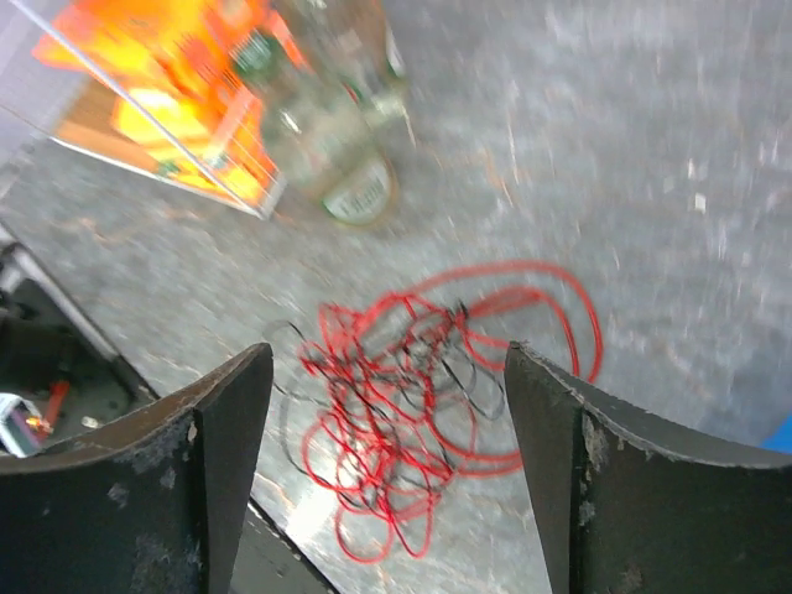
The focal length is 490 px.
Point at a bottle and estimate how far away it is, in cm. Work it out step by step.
Location: (317, 136)
Opposite edges: (270, 155), (354, 100)
Size in the image = sqrt((354 - 270)^2 + (155 - 100)^2) = 100 px
Real size ≈ 6.0 cm
Distance = focal length * real size / size in the image = 490 * 6.0 / 100 = 29.4 cm
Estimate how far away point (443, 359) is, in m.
0.340
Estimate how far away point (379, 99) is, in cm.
37.5
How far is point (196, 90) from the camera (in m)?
0.314
